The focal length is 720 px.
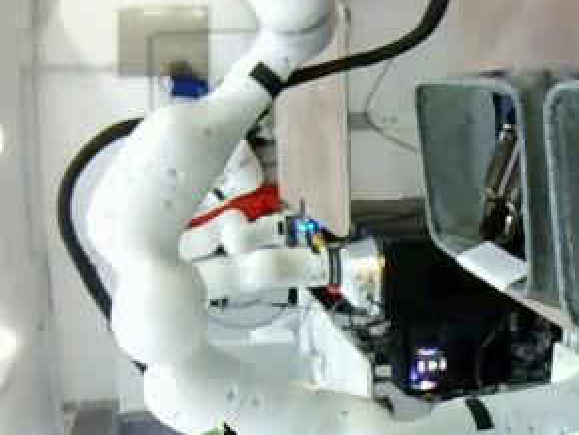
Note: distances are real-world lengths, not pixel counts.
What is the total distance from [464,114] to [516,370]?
1.808 m

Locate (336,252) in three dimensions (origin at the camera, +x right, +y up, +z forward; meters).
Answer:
(0.129, -0.097, 2.021)

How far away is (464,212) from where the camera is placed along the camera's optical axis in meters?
0.931

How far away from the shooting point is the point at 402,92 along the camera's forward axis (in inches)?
110.57

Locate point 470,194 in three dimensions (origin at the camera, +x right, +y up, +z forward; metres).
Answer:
(0.234, 0.031, 0.930)

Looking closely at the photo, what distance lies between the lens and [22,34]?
511.8cm

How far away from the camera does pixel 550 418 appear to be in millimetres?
889

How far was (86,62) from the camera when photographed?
220.48 inches

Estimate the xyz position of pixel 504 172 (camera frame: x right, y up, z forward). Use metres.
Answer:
(0.269, 0.059, 0.891)

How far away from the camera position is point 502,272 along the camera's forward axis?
76.8 centimetres

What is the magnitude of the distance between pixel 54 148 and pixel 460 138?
5.213m

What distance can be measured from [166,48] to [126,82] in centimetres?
41.2

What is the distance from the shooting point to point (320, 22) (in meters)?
0.815

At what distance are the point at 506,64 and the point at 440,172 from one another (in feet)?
0.543

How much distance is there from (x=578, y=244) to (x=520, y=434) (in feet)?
1.253

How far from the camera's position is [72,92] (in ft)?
18.434

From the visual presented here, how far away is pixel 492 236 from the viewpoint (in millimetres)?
915
